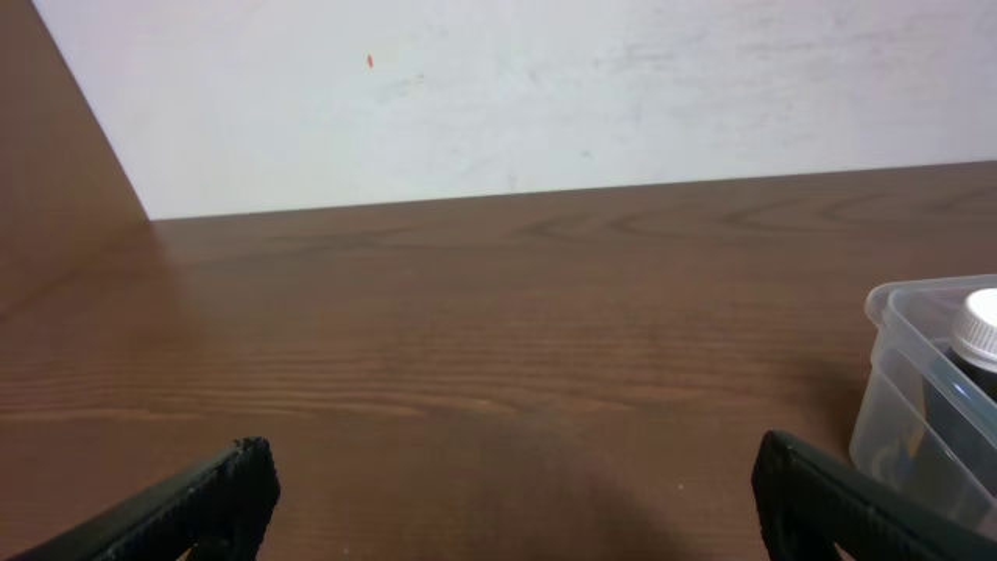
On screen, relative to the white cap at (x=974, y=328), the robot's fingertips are lower.
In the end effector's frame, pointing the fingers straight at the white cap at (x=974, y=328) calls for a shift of 18 cm right and 3 cm down.
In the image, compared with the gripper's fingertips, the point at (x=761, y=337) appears higher.
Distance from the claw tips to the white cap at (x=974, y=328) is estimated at 21 cm.
